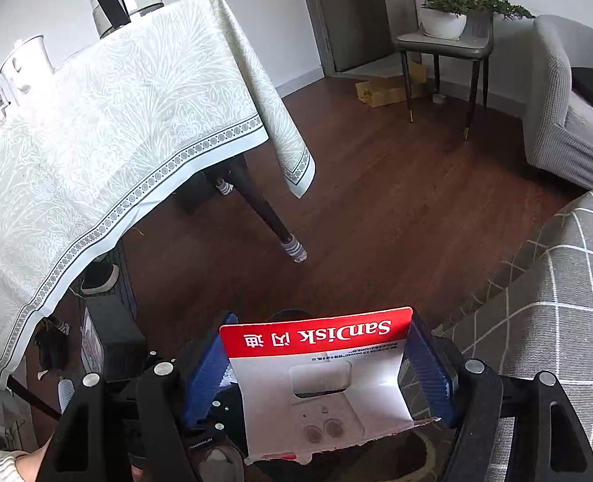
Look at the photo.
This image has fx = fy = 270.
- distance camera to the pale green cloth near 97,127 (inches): 11
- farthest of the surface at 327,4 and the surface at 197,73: surface at 327,4
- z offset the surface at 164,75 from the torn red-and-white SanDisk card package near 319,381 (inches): 8
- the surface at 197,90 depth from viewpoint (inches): 14
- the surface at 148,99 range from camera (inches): 12
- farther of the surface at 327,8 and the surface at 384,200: surface at 327,8
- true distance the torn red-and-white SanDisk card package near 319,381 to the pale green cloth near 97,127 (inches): 16
